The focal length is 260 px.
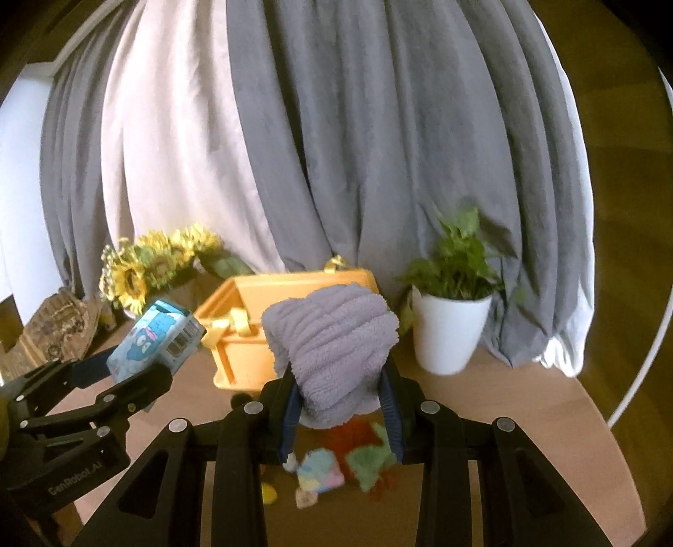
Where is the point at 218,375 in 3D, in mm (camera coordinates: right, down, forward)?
(-213, 150, 401)

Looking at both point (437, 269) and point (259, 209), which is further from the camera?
point (259, 209)

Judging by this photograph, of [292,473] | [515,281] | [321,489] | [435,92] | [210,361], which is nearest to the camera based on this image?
[321,489]

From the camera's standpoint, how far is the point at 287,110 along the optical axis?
1.319ft

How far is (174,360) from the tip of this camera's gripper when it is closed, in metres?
0.103

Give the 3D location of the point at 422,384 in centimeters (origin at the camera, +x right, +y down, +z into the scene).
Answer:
(13.9, 15.9, 40.3)

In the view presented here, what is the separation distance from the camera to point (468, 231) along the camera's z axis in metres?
0.374

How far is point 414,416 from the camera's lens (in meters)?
0.070

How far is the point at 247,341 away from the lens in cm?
35.1

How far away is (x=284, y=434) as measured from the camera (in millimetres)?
66

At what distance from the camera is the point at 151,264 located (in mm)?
359

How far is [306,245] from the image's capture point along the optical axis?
0.524 m

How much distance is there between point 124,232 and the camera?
55.0 centimetres

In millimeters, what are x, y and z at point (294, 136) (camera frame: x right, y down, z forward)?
(-90, -301, 440)

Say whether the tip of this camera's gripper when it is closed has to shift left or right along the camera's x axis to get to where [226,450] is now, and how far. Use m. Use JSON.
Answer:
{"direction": "left", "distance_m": 0.030}

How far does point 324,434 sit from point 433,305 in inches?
9.46

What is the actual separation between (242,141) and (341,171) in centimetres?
26.0

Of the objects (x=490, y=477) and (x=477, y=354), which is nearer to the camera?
(x=490, y=477)

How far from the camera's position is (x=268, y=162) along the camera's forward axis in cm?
44.5

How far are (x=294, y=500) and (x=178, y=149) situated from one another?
0.690 metres

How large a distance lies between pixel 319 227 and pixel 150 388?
1.447ft

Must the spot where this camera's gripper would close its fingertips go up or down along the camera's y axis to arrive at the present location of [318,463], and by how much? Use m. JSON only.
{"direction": "down", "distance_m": 0.155}

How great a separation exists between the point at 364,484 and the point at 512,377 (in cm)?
32.9

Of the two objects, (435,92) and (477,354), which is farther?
(477,354)

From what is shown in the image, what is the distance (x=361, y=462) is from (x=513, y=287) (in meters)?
0.414

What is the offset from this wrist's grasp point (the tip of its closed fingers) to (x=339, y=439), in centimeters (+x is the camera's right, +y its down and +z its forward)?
(-0.2, 13.4, 13.3)

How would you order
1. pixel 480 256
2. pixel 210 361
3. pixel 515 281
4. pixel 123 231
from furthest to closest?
pixel 123 231 → pixel 210 361 → pixel 515 281 → pixel 480 256
